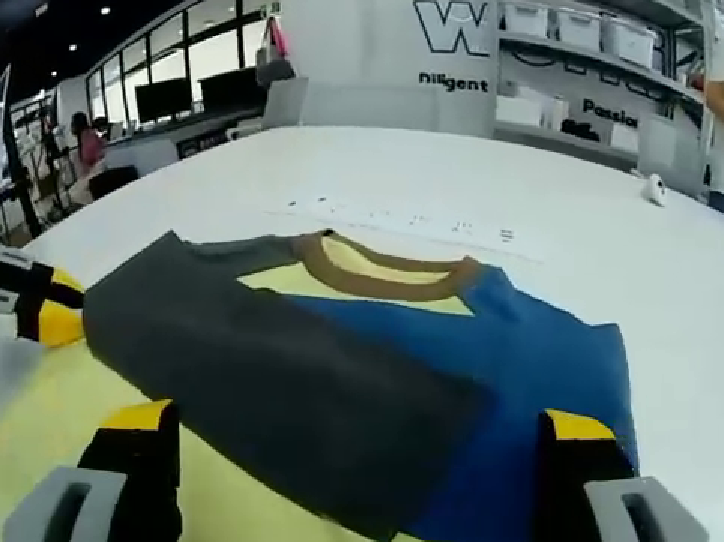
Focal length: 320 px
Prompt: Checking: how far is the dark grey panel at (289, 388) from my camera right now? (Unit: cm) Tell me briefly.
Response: 14.0 centimeters, roughly.

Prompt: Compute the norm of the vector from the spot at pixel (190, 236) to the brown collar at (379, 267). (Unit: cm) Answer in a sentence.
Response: That's roughly 20.3 centimeters.

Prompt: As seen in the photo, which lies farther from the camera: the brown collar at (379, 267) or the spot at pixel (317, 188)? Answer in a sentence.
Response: My answer is the spot at pixel (317, 188).

